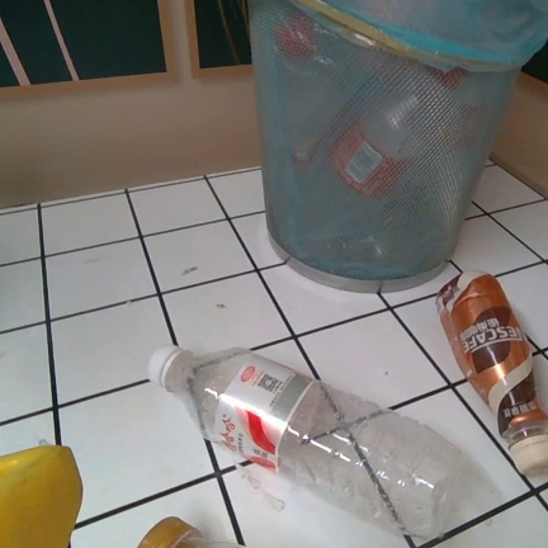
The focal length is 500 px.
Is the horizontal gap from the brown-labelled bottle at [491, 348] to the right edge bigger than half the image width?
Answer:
no
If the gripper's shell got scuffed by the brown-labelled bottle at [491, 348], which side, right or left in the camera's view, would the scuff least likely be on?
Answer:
left
